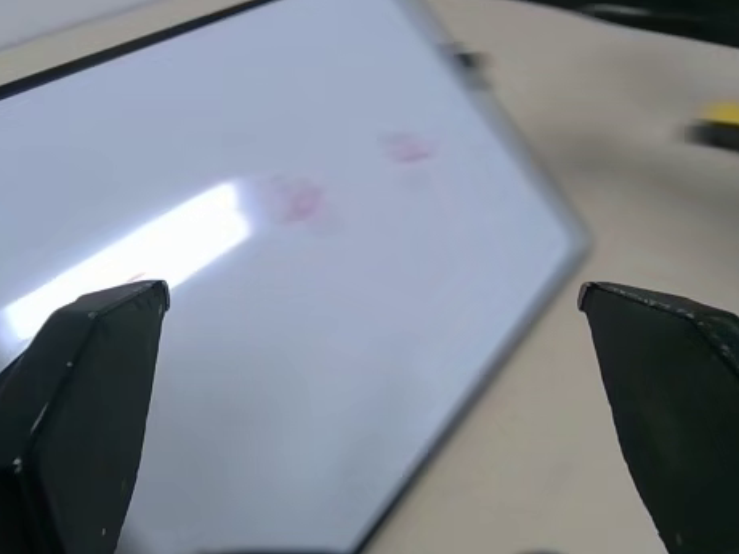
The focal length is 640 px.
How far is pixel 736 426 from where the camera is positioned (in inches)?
2.83

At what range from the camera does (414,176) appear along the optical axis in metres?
0.31

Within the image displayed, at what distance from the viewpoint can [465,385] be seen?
0.29m

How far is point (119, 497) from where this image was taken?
0.08 m

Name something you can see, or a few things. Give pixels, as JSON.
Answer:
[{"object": "whiteboard", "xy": [295, 264]}]

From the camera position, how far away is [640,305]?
9.2 cm

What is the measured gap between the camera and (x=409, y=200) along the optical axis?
0.982ft

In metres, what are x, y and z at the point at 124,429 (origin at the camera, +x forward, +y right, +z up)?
(0.081, -0.032, -0.020)

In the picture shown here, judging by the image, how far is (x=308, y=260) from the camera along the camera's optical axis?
0.25 m

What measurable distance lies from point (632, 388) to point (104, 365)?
0.236 feet

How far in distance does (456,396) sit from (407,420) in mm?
33

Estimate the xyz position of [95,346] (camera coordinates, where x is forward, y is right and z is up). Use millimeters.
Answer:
(71, -32, -8)

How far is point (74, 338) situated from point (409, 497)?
0.20 meters

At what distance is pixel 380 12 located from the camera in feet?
1.09
